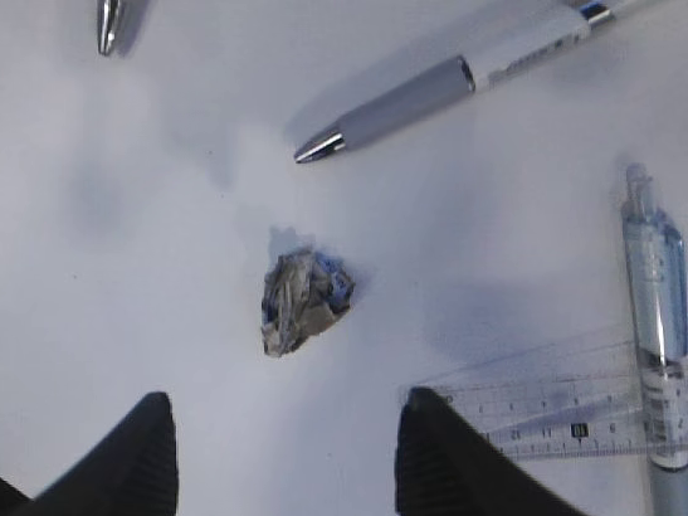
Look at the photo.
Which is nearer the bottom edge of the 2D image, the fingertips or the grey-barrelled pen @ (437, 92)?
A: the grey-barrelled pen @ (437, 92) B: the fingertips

B

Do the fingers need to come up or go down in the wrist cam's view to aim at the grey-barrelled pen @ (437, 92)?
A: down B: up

B

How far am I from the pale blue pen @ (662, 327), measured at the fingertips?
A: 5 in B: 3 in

A

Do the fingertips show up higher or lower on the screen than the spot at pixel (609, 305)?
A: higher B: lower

B

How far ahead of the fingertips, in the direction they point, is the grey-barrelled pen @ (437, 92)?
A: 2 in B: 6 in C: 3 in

C

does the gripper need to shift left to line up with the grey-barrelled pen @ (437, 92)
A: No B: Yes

A

